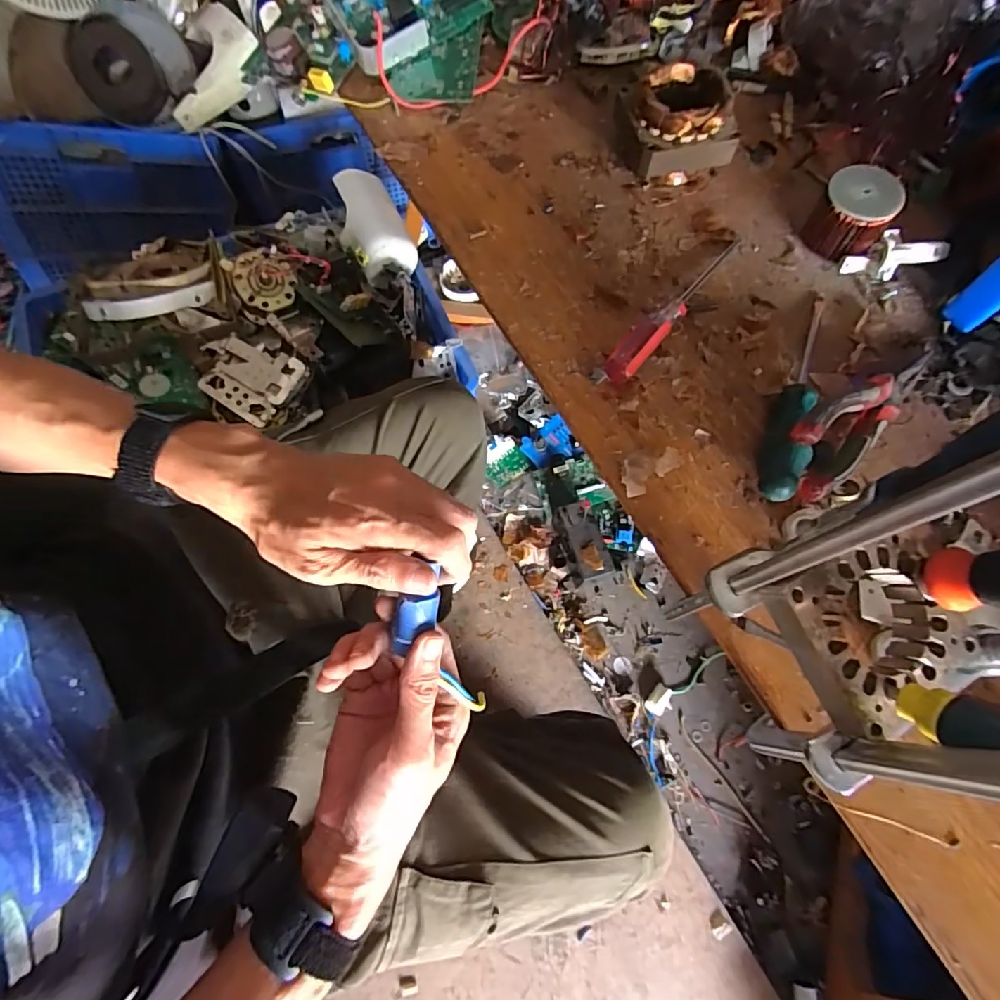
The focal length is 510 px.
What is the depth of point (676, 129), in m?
0.391
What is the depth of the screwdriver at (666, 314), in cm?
37.5
